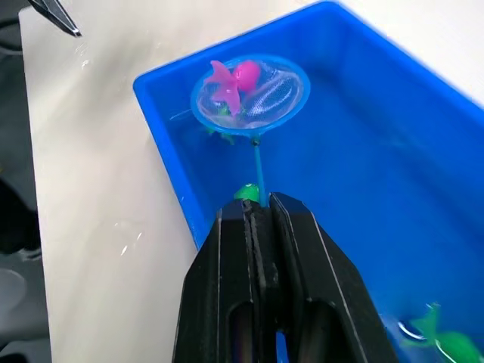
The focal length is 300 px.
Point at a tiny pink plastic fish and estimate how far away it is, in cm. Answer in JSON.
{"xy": [244, 77], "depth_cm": 19.1}
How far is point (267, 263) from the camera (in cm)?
6.5
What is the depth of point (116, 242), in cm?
25.2
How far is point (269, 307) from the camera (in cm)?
6.1
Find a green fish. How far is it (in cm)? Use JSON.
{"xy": [454, 345], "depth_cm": 15.8}
